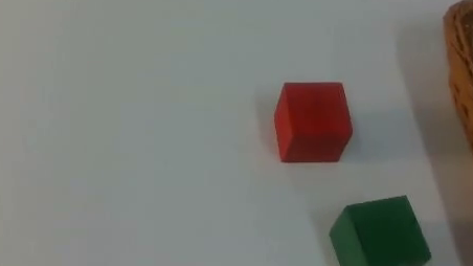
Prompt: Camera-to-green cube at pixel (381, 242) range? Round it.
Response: About 46 cm.

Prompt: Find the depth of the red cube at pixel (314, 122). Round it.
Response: Estimated at 50 cm.

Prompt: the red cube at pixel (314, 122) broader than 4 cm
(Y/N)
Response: Y

